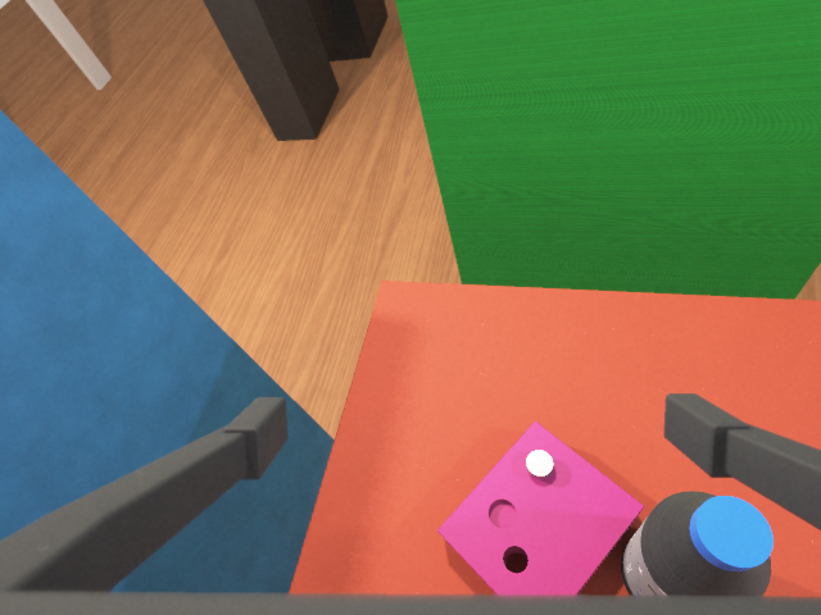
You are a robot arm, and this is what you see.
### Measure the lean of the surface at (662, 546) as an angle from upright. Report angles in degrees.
27

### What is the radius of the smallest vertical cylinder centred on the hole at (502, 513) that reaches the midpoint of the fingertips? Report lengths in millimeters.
29

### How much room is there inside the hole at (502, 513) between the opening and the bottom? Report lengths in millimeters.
5

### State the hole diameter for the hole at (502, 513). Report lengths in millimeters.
21

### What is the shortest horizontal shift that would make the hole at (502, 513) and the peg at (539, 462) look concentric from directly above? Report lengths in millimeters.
45

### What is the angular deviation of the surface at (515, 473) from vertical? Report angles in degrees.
90

